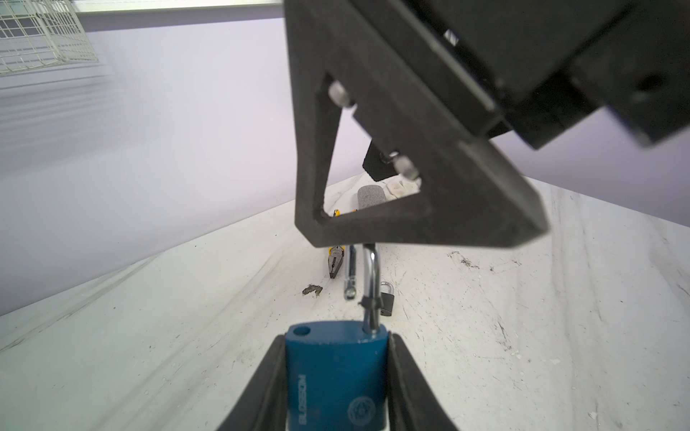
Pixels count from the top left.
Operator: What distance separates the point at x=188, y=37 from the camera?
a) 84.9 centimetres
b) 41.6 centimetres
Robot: b
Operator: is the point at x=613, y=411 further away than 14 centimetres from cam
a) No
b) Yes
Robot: b
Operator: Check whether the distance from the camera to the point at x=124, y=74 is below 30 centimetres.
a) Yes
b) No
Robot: b
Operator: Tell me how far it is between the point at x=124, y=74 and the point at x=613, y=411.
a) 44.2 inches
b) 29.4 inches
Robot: b
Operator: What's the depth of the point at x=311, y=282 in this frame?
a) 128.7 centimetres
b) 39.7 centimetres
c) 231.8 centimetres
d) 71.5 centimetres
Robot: b
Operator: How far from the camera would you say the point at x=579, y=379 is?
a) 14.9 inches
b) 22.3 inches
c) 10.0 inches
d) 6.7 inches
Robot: c
